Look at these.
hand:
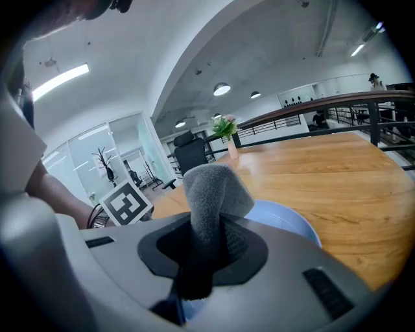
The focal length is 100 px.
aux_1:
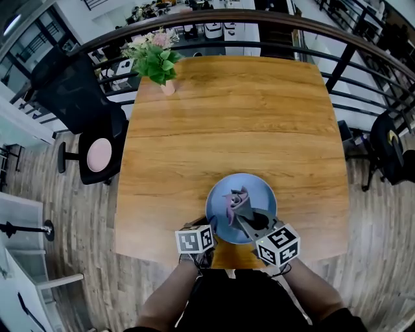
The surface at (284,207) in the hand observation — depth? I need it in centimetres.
15.3 cm

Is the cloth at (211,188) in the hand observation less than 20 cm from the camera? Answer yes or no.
yes

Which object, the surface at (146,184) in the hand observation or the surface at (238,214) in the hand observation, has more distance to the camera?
the surface at (146,184) in the hand observation

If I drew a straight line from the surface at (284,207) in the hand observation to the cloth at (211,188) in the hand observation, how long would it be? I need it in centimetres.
17.0 cm

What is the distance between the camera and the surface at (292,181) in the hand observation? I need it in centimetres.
24.2 cm

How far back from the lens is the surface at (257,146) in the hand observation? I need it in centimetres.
72.0 cm

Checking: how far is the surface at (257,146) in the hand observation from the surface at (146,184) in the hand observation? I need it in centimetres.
507.4 cm

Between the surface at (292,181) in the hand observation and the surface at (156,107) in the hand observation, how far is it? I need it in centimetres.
271.5 cm

